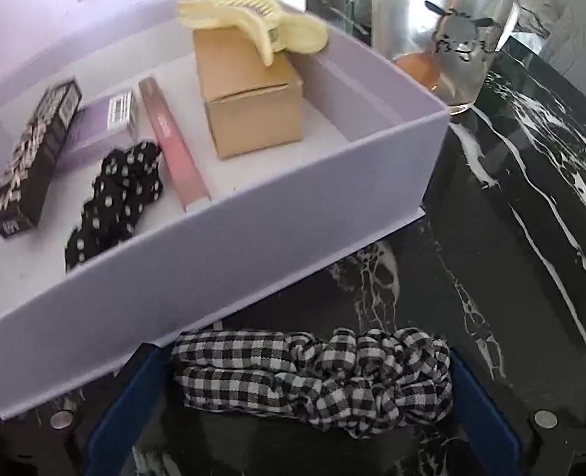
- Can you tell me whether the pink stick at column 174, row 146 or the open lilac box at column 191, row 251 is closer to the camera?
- the open lilac box
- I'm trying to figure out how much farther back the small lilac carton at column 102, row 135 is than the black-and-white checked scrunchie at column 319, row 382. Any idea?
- 7 cm
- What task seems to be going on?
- sorting small items into a box
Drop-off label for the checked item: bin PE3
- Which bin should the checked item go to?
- bin PE3
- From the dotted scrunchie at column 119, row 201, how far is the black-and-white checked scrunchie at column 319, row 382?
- 11 cm
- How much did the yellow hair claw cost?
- The photo can't tell us its price.
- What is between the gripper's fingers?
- a black-and-white checked scrunchie
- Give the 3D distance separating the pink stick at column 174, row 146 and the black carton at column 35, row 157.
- 8 cm
